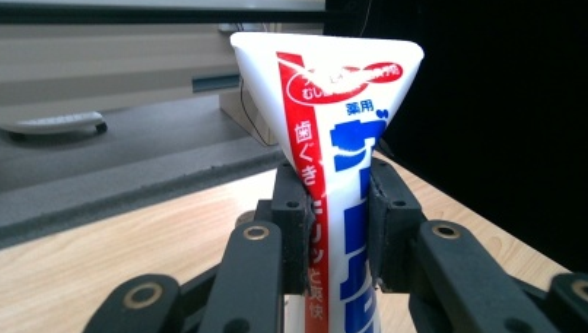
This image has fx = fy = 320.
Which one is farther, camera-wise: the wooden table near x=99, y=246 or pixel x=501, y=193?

pixel x=501, y=193

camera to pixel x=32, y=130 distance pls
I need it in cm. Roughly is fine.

approximately 142 centimetres

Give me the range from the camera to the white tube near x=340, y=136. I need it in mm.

approximately 88 millimetres

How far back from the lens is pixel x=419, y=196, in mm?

approximately 415 millimetres

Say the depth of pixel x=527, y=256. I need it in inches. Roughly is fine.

approximately 13 inches

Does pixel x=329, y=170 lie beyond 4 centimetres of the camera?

yes

